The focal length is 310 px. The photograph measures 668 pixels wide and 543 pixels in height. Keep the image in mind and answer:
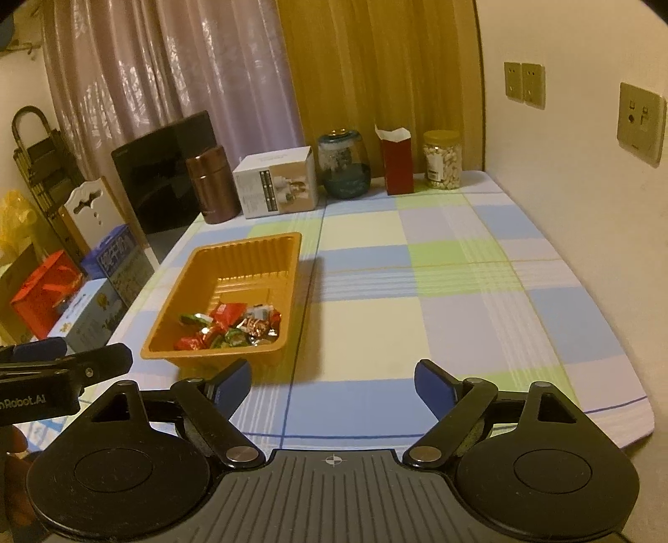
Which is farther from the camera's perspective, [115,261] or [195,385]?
[115,261]

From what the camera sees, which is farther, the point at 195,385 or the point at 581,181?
the point at 581,181

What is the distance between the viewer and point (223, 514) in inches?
1.56

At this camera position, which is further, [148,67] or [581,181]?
[148,67]

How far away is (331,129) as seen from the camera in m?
0.768

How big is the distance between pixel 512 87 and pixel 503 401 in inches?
28.91

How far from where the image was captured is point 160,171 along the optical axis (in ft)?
3.000

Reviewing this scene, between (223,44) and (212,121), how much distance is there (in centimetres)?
47.9

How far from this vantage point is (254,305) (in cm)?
47.6

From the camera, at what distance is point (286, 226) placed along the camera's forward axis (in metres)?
0.712

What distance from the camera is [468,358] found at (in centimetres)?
36.0

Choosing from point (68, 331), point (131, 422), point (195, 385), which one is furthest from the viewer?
point (68, 331)

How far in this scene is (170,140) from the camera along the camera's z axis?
0.843 meters

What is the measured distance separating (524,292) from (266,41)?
5.277 ft

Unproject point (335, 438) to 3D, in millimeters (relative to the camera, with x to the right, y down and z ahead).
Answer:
(3, 162, 313)

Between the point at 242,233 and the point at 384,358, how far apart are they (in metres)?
0.492

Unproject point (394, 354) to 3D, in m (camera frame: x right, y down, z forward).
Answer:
(0.079, 0.084, 0.389)

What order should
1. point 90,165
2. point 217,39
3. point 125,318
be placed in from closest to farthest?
point 125,318, point 217,39, point 90,165

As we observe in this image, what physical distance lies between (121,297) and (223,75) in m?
1.264

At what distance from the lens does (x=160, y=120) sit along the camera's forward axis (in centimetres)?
142.9

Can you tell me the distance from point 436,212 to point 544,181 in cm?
25.5

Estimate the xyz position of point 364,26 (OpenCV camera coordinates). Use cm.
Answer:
(8.1, -65.8, 57.6)

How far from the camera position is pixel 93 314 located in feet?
2.534
